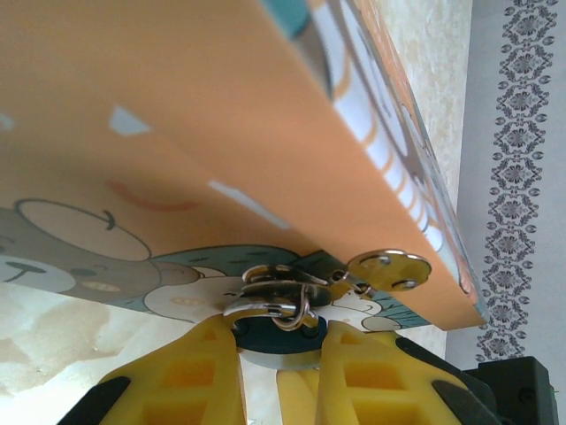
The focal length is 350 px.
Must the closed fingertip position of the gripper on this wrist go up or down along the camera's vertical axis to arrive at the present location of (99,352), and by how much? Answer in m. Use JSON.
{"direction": "down", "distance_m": 0.019}

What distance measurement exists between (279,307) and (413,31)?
38.4cm

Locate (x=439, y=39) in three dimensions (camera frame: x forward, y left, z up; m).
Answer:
(0.430, -0.203, 0.220)

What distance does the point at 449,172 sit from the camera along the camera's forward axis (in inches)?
20.31

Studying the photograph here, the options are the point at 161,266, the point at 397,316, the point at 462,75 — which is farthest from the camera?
the point at 462,75

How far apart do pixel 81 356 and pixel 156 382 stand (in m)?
0.085

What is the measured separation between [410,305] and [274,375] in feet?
0.546

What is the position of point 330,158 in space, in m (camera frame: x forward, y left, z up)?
(0.039, -0.006, 0.006)

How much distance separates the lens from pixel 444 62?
455mm

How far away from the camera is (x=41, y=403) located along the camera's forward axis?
0.119 m

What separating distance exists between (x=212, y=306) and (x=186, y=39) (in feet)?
0.259

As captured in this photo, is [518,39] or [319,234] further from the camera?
[518,39]

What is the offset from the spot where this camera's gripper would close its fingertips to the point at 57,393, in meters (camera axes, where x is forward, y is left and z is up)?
(0.029, 0.079, -0.029)

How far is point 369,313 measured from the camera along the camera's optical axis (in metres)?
0.102

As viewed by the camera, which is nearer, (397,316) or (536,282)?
(397,316)

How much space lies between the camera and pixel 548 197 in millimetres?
547

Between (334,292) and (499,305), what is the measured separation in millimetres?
641

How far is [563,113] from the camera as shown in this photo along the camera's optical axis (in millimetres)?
532

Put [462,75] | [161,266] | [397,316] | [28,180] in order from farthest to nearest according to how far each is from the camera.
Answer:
1. [462,75]
2. [397,316]
3. [161,266]
4. [28,180]

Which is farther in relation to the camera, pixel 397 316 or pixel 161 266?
pixel 397 316

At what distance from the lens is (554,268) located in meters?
0.544

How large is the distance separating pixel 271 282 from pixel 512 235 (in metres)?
0.643

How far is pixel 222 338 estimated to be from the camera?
80 millimetres

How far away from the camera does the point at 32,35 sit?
0.029 meters

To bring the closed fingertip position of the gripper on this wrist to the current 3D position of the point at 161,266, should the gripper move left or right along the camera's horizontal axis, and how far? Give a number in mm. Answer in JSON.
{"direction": "left", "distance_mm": 25}

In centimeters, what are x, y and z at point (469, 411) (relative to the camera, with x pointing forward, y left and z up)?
(5.5, -3.1, -3.1)

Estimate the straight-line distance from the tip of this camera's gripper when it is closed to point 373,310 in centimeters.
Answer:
2.8
